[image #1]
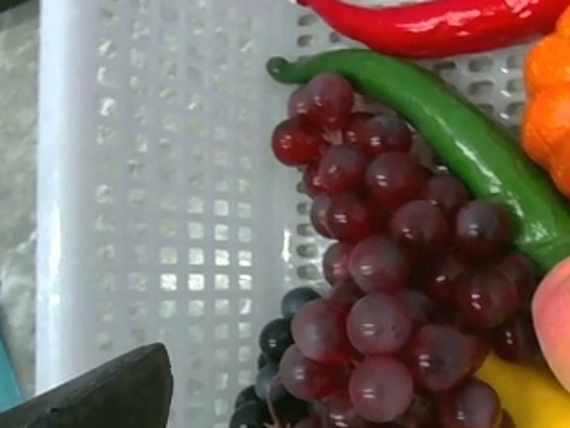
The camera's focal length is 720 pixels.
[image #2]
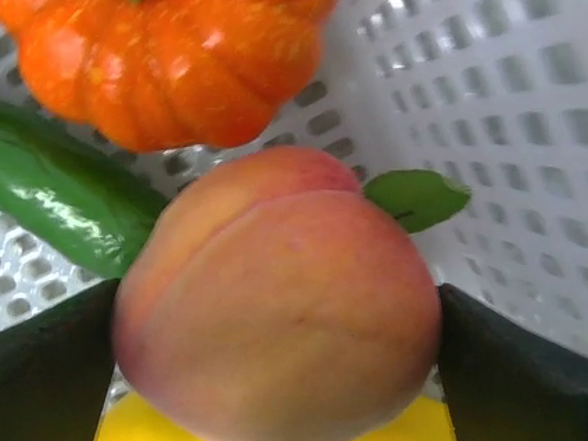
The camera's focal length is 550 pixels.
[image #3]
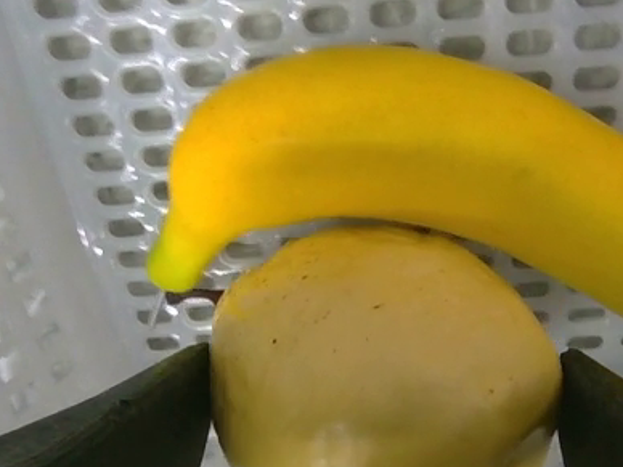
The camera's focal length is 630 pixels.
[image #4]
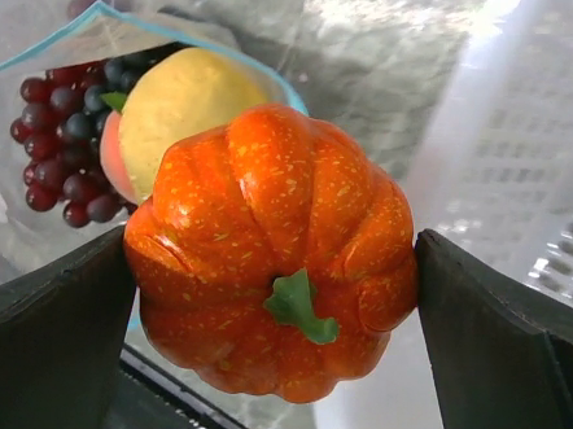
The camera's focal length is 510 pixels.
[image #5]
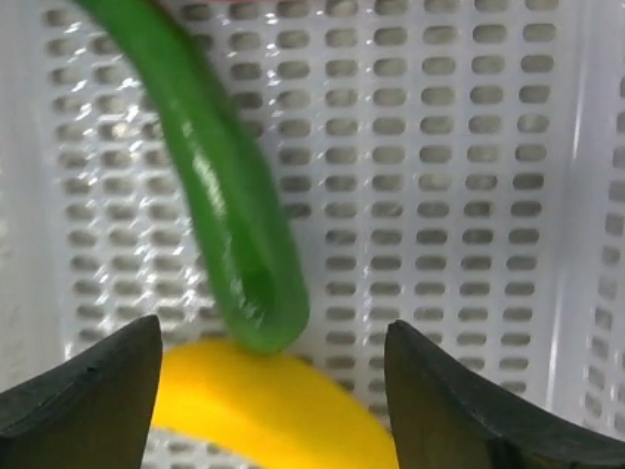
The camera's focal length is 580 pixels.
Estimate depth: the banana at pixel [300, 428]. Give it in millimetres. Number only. 185
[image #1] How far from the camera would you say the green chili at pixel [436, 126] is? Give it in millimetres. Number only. 271
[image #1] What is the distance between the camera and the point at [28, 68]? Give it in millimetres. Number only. 411
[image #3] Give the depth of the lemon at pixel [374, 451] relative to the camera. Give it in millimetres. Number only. 111
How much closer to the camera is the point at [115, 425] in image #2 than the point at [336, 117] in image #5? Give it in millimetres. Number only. 30
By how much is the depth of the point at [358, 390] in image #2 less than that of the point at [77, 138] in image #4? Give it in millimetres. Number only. 239
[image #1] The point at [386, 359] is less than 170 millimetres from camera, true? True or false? false
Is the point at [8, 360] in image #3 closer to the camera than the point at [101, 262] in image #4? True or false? false
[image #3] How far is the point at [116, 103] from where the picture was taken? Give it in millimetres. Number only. 170
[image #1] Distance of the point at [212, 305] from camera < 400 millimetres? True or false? true
